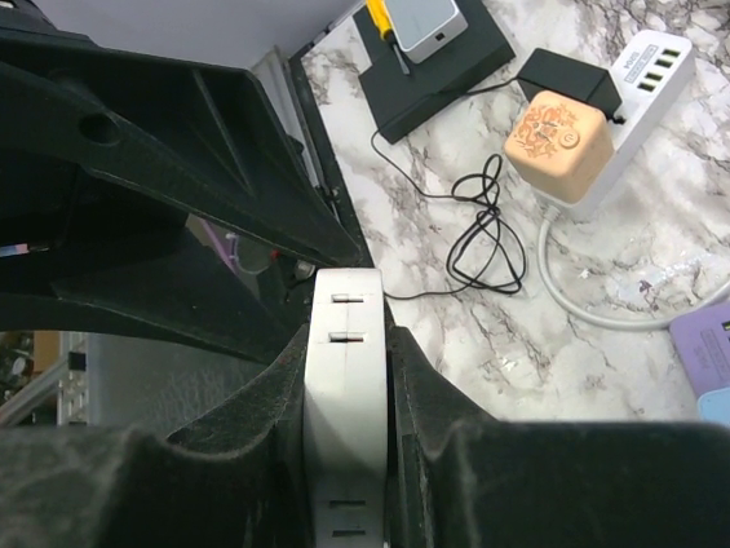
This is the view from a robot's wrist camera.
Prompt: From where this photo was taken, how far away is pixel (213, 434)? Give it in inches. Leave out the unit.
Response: 2.8

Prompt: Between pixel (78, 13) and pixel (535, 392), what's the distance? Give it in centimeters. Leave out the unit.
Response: 70.8

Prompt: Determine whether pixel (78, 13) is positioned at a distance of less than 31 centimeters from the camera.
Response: No.

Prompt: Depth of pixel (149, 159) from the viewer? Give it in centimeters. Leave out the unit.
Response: 13.5

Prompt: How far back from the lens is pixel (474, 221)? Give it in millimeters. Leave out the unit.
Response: 479

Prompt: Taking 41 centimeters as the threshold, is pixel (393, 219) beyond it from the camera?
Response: Yes.

